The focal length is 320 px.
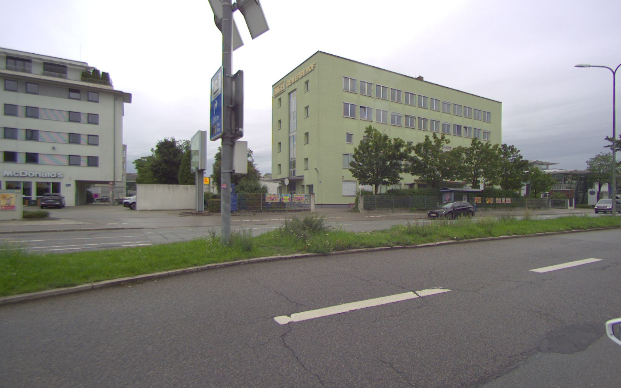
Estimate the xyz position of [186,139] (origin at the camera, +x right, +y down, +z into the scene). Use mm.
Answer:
(-19005, -8226, 47805)

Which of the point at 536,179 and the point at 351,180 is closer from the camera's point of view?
the point at 351,180

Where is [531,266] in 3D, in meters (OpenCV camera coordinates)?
(4.68, 1.45, 6.81)

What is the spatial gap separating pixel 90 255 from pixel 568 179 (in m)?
84.3

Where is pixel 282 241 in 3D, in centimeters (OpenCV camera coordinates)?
(-79, 112, 820)

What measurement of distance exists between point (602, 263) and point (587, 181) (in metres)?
86.3

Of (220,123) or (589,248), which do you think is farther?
(589,248)

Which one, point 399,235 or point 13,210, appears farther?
point 13,210

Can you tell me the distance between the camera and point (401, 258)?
735 cm

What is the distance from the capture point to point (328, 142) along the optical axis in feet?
133

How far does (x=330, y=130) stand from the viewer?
40.8m

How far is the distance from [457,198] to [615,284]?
35.2 metres

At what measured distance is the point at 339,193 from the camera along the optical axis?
1631 inches

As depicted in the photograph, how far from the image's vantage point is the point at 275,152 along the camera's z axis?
165ft

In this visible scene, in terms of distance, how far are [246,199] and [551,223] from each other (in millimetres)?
19238

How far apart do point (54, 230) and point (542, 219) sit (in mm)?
23219

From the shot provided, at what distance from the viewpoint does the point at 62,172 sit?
40.3 meters

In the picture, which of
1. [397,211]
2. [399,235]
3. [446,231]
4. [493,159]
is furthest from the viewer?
[493,159]

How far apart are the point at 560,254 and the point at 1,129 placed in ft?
173

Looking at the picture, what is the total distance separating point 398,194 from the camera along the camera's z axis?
33.7 metres

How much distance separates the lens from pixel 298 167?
143 feet

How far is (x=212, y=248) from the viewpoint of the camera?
274 inches

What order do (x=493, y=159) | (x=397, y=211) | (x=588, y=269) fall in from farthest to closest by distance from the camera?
(x=493, y=159), (x=397, y=211), (x=588, y=269)
